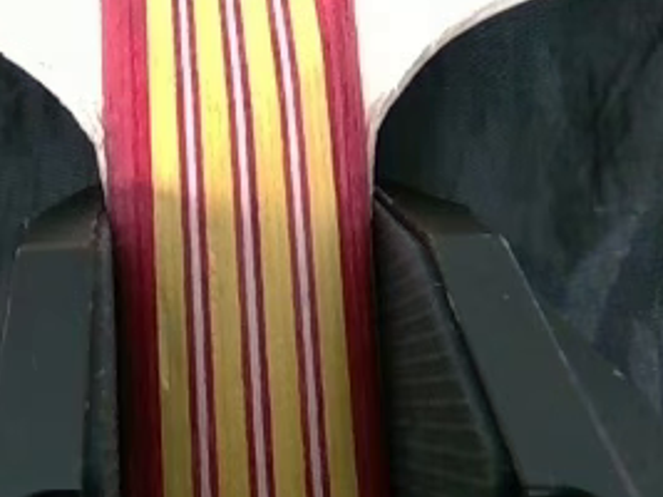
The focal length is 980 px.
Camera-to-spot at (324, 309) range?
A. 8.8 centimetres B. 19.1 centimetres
A
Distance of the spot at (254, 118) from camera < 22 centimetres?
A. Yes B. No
A
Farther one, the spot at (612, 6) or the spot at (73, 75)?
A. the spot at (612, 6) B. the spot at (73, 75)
A
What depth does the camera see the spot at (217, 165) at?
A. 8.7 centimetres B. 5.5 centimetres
A
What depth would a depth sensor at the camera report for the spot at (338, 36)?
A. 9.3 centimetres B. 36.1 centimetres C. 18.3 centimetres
A
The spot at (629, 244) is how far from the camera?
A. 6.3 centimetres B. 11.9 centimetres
B
